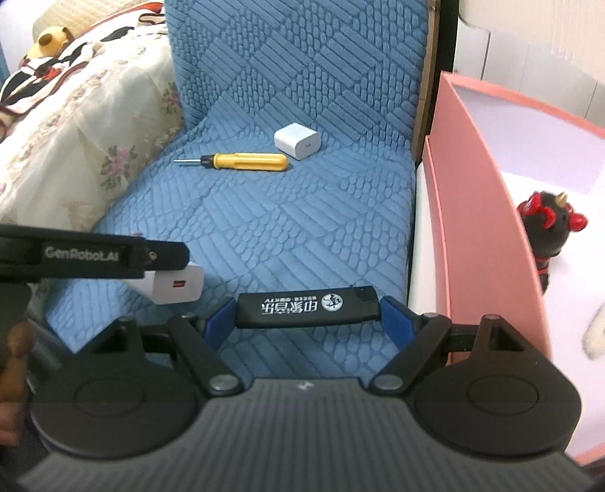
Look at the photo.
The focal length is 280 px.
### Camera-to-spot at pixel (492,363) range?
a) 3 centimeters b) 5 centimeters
b

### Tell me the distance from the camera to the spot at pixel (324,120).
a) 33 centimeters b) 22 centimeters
a

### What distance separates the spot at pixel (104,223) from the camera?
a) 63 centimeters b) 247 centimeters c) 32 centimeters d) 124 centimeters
c

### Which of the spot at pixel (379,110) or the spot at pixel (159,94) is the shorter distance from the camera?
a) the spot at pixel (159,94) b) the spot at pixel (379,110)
b

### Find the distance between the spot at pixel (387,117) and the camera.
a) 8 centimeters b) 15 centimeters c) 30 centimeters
c

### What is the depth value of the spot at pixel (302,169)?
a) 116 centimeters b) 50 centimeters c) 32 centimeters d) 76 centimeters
c

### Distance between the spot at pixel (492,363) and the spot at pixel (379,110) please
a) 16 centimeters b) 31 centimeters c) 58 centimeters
b

